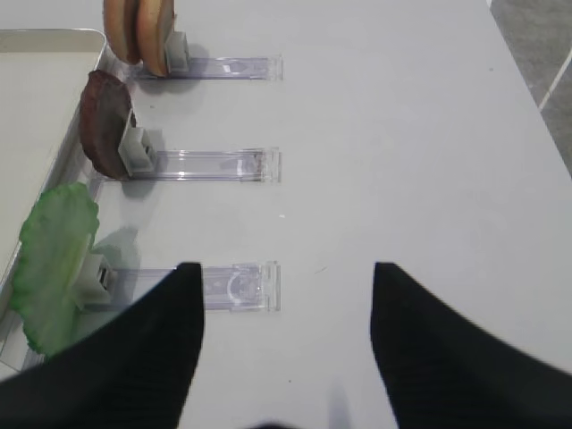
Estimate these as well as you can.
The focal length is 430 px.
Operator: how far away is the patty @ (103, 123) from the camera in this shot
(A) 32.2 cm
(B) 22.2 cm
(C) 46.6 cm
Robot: (A)
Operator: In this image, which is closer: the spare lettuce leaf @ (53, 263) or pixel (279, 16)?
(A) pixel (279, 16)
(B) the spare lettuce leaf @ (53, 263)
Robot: (B)
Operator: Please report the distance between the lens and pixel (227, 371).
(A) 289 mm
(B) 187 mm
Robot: (A)
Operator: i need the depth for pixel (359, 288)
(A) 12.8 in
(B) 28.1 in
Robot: (A)
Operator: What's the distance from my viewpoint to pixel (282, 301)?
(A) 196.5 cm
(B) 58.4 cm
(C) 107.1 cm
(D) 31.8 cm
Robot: (D)
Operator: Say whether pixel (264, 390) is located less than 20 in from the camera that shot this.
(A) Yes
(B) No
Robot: (A)
